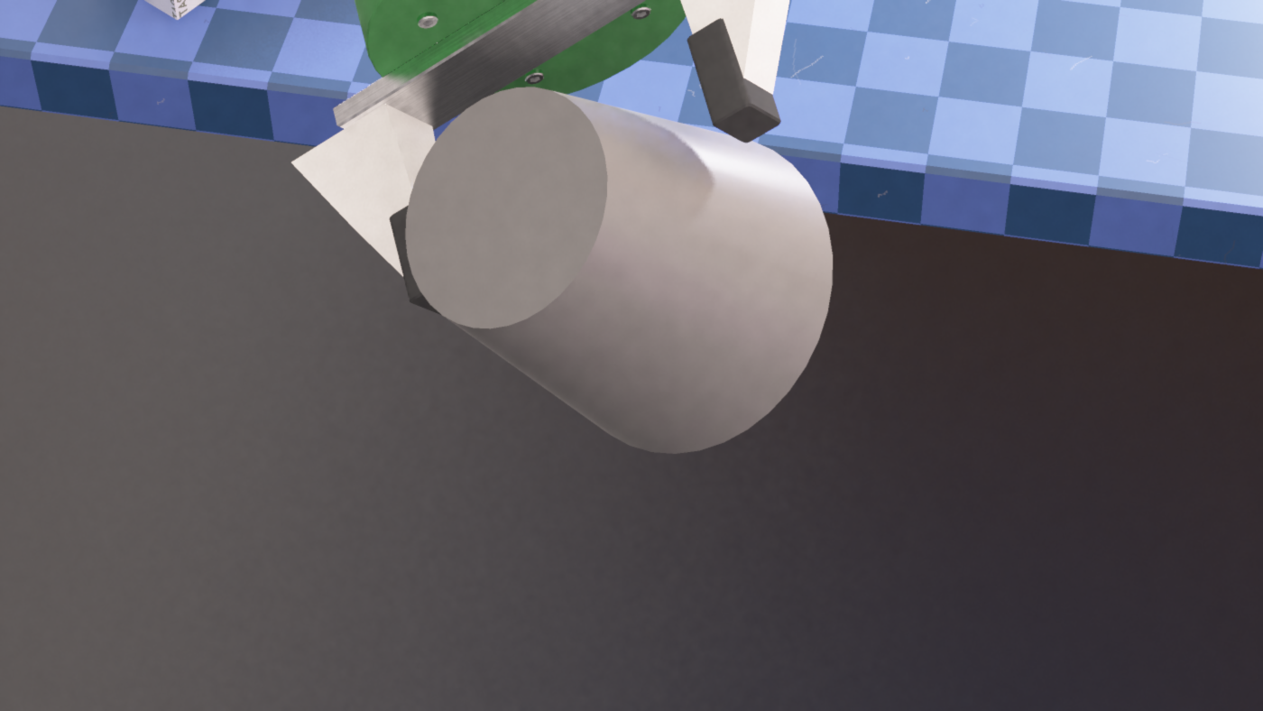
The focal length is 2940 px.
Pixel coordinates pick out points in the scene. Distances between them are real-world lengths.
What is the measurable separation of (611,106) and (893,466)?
1.432 m

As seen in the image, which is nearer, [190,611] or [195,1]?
[195,1]

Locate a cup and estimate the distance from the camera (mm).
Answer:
[624, 262], 649 mm

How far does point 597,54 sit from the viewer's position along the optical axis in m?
0.742

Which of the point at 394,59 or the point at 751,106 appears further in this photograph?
the point at 394,59

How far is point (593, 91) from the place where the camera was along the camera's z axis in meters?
1.060

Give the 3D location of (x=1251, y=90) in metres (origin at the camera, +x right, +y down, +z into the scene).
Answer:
(0.223, -0.095, 1.055)

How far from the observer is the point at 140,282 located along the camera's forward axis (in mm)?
2215

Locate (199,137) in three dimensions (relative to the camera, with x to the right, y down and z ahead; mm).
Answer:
(-341, -172, 2320)

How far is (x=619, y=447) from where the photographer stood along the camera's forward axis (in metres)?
2.101

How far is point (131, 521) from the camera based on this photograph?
6.762ft

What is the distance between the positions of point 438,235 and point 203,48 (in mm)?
434

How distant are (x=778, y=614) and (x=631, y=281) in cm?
136.6

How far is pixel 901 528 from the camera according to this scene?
204.8cm

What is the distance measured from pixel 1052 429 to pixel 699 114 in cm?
110.0

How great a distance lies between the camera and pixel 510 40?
715 millimetres

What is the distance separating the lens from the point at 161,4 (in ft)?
3.571

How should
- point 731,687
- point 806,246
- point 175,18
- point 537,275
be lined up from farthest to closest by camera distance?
point 731,687 → point 175,18 → point 806,246 → point 537,275
